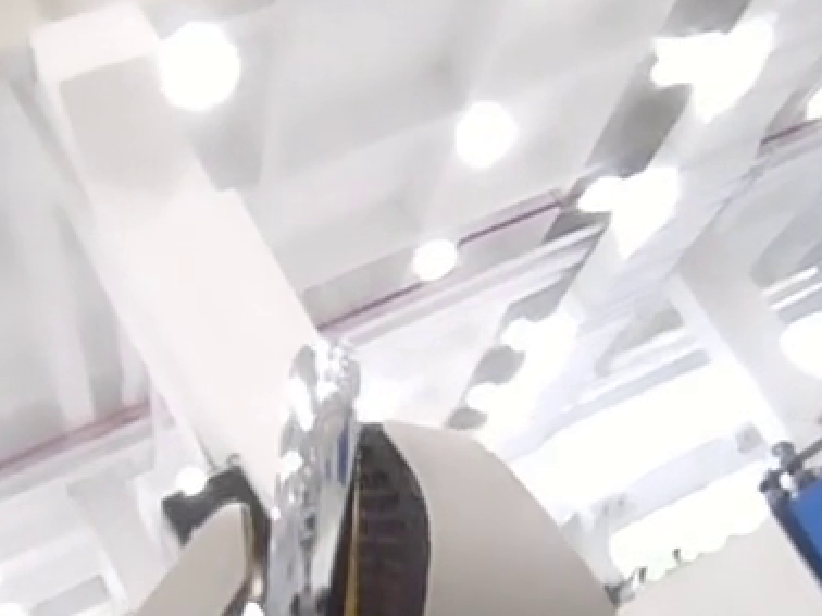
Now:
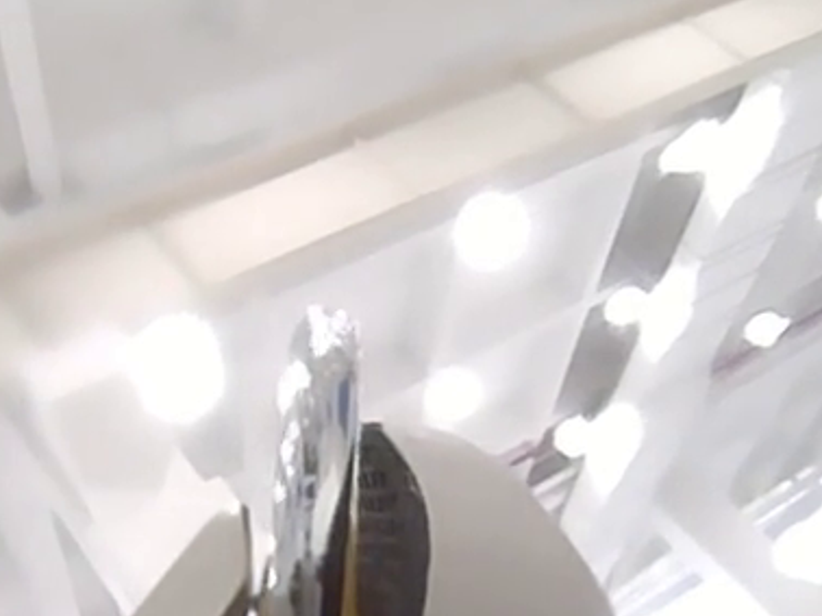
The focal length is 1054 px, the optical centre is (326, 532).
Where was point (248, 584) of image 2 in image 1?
moved
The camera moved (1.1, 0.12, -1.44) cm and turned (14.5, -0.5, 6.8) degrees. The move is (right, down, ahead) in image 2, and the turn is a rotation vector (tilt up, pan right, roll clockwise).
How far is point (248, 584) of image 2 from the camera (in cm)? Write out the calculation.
Match in image 1: it moved, so can't triangulate
Estimated depth ~ 12.2 cm
